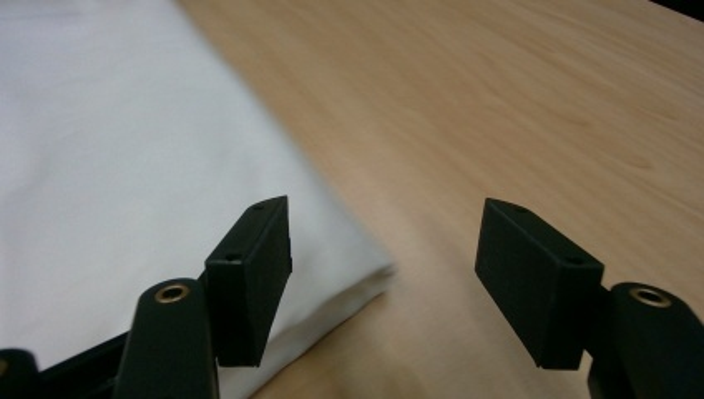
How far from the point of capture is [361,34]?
285mm

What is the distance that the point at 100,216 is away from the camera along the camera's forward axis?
15.6cm

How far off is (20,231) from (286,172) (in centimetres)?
11.3

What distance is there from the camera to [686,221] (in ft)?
0.602

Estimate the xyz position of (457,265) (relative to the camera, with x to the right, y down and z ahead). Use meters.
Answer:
(0.046, 0.029, 0.158)

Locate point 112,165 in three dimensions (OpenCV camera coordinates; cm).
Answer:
(-11.7, -1.6, 17.5)

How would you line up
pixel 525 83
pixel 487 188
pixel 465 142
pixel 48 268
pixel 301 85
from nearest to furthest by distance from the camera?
pixel 48 268, pixel 487 188, pixel 465 142, pixel 301 85, pixel 525 83

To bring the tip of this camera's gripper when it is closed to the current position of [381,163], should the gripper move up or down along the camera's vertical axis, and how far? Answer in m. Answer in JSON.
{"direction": "up", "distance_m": 0.025}

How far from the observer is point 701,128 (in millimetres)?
237

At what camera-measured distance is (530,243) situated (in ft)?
0.255

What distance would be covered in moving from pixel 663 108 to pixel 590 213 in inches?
5.32

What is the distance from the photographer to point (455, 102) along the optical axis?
0.774 feet

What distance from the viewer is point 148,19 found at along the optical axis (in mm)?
266

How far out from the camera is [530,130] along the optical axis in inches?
8.79

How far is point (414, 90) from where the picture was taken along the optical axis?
24.0 centimetres

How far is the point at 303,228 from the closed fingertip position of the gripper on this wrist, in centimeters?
4.3

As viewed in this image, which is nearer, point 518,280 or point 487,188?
point 518,280

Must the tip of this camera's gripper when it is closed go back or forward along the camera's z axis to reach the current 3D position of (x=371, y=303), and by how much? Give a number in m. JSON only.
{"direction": "forward", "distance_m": 0.032}

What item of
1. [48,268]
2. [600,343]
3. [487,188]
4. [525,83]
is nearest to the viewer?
[600,343]

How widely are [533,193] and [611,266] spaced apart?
1.90 inches

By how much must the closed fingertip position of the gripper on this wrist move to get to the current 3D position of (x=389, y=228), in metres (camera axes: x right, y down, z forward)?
(0.009, 0.007, 0.053)

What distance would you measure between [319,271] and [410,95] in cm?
15.3

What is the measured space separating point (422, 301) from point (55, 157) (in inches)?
7.44

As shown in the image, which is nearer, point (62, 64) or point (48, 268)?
point (48, 268)

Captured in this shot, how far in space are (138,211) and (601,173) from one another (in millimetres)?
240

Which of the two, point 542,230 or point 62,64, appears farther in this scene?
point 62,64

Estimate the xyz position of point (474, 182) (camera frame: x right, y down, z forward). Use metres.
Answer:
(0.065, -0.009, 0.191)
